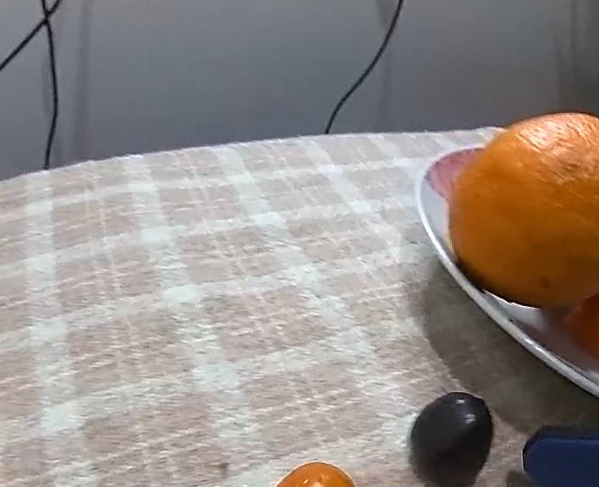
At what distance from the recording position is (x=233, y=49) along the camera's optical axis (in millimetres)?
432

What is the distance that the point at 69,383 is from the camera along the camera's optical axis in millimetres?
151

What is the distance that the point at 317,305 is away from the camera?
19.5 cm

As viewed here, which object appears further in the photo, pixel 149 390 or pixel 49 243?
pixel 49 243

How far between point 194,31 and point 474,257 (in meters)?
0.336

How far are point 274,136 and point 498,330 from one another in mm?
343

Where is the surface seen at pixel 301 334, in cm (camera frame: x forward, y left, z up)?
(18.2, -0.1, -3.1)

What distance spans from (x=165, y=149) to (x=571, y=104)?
0.518m

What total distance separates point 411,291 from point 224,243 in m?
0.078

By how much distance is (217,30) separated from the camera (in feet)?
1.362

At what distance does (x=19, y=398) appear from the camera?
0.144 meters

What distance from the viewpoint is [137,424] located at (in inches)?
5.64

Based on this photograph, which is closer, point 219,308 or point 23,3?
point 219,308

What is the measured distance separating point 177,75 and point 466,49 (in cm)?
29.7

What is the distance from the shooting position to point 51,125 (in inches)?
15.55

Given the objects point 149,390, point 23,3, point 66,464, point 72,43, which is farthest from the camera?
point 72,43

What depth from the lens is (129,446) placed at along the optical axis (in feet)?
0.449

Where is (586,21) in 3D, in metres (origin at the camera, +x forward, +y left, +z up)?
(0.560, -0.343, 0.298)

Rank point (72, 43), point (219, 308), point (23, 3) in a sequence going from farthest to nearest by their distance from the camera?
point (72, 43), point (23, 3), point (219, 308)

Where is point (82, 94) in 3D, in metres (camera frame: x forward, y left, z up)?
(0.396, 0.171, 0.127)

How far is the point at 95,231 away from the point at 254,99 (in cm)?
28.6

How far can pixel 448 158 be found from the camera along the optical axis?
243 millimetres

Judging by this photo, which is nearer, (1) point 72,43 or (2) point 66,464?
(2) point 66,464
